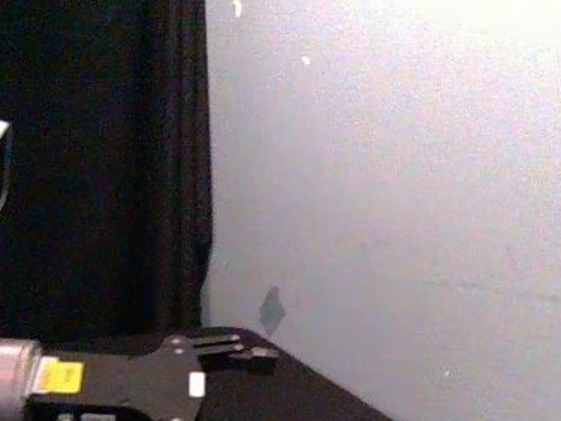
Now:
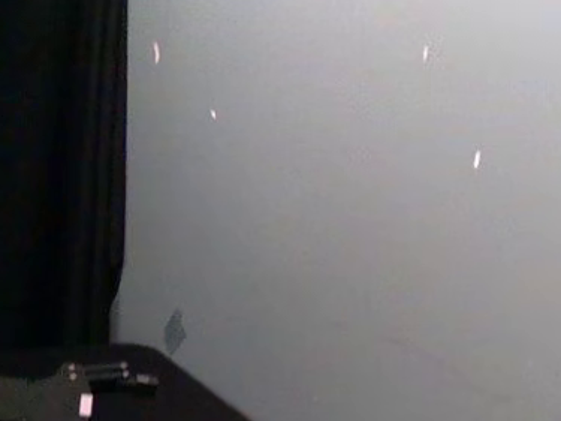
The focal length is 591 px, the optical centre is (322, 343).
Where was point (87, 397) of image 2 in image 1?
[197, 376]
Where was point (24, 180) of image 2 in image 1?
[107, 160]
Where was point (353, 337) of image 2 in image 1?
[494, 295]
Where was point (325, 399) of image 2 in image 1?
[459, 371]
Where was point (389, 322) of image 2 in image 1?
[543, 272]
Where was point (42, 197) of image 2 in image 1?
[126, 177]
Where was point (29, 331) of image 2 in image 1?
[120, 320]
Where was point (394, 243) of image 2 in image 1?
[546, 173]
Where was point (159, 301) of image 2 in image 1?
[253, 279]
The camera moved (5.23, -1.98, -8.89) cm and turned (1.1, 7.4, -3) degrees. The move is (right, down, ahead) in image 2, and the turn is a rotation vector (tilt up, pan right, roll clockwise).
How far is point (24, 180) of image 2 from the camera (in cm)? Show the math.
Match in image 1: (107, 160)
Lens distortion: small
Corrected for the turn = (107, 160) rotated by (-1.1, -7.4, 3) degrees = (28, 149)
Disparity in y = 149 - 180 = -31 px
Pixels from centre = 149 - 343 = -194 px
Depth = (focal length * move down - pixels from centre * move ahead) / disparity = (591 * (-1.98) - (-194) * (-8.89)) / (-31) = (-1170.18 - 1724.66) / (-31) = -2894.84 / (-31) = 93.4 cm
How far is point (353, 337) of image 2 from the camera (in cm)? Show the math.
Match in image 1: (494, 295)
Lens distortion: small
Corrected for the turn = (494, 295) rotated by (-1.1, -7.4, 3) degrees = (416, 314)
Disparity in x = 416 - 353 = 63 px
Pixels from centre = 416 - 322 = 94 px
Depth = (focal length * move right - pixels from centre * move ahead) / disparity = (591 * 5.23 - 94 * (-8.89)) / 63 = (3090.93 - (-835.66)) / 63 = 3926.59 / 63 = 62.3 cm
